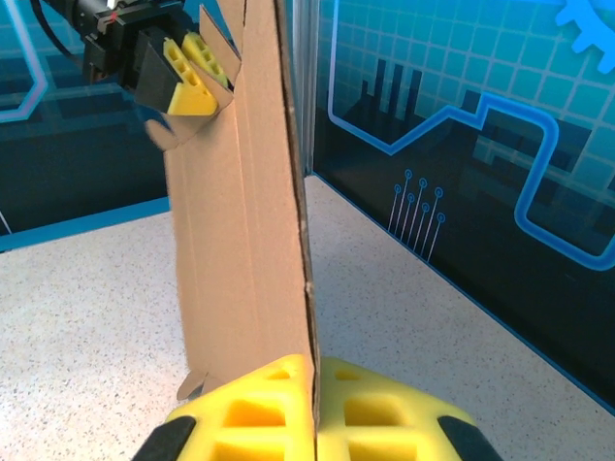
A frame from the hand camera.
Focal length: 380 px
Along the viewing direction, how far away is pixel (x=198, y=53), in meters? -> approx. 0.320 m
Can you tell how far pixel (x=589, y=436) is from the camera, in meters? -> approx. 0.427 m
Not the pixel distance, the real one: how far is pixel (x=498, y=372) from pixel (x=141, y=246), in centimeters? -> approx. 60.6 cm
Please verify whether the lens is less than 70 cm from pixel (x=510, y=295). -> yes
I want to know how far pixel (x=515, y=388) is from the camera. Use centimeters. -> approx. 47.4 cm
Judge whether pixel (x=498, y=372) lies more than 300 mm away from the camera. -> yes
